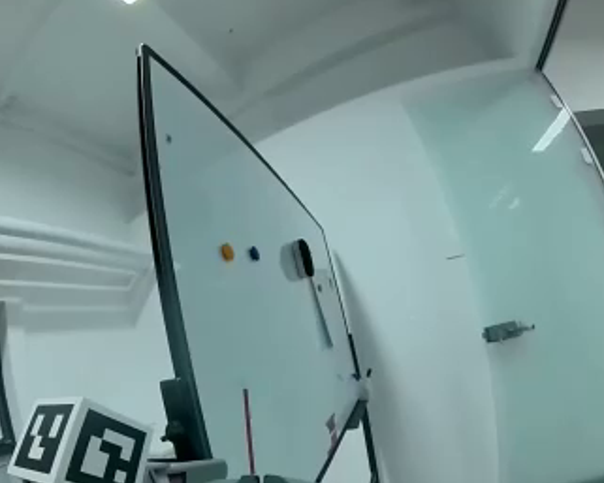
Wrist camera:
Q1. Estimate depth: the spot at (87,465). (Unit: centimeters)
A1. The camera is 11 centimeters from the spot at (87,465).

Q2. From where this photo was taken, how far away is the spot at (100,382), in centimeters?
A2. It's roughly 156 centimeters from the lens.

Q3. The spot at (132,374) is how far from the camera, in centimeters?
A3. Depth: 183 centimeters.

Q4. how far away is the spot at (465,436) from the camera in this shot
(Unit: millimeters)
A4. It's roughly 1123 millimeters from the lens.

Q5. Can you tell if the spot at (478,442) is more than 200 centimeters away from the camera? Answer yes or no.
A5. No

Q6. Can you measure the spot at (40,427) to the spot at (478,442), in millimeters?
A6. Roughly 1693 millimeters in a straight line.

